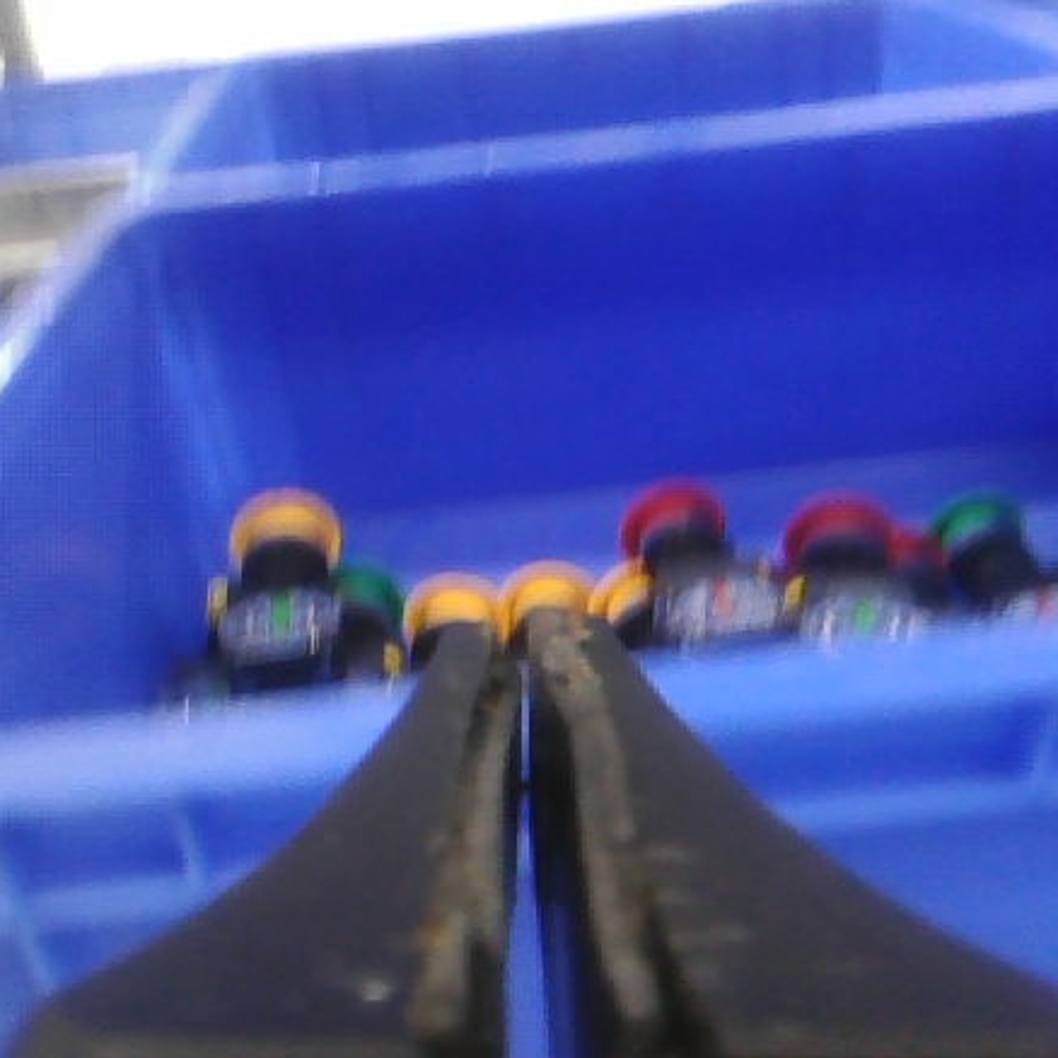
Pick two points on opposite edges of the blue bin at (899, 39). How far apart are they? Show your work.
True size ≈ 6.4 cm
Edges: (636, 19), (648, 122)
Size in pixels = √((648 - 636)² + (122 - 19)²) = 104 px
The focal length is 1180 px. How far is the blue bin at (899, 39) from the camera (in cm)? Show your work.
Depth = focal length · true size / size in pixels = 1180 · 6.4 / 104 = 72.6 cm
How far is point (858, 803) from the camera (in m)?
0.194
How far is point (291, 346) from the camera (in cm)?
47.7
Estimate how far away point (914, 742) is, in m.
0.189
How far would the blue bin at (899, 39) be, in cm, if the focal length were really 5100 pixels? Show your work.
Depth = focal length · true size / size in pixels = 5100 · 6.4 / 104 = 313.8 cm
